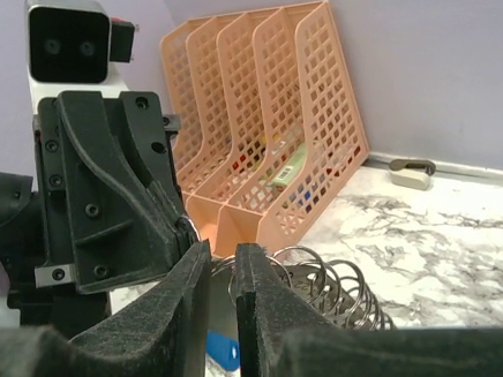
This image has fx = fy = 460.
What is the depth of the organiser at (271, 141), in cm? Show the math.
Actual size ~ 38.5 cm
Edges: (249, 11), (285, 246)
Size in pixels = sqrt((285 - 249)**2 + (246 - 11)**2) = 238 px
Depth = focal length * actual size / size in pixels = 460 * 38.5 / 238 = 74.4 cm
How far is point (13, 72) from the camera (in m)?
0.69
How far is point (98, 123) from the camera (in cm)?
21.9
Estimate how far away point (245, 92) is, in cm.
76.5
